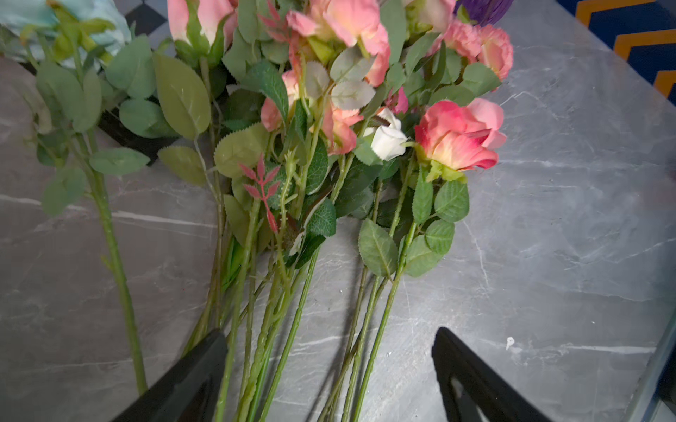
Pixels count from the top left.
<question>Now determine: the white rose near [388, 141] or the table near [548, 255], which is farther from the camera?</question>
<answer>the table</answer>
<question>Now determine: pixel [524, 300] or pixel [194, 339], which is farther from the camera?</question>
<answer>pixel [524, 300]</answer>
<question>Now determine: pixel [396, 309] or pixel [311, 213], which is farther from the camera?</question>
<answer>pixel [396, 309]</answer>
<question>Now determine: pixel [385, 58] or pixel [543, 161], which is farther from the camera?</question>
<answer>pixel [543, 161]</answer>
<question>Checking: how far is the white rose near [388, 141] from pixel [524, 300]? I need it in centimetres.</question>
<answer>22.2 cm</answer>
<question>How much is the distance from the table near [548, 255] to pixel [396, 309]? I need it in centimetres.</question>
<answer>19.5 cm</answer>
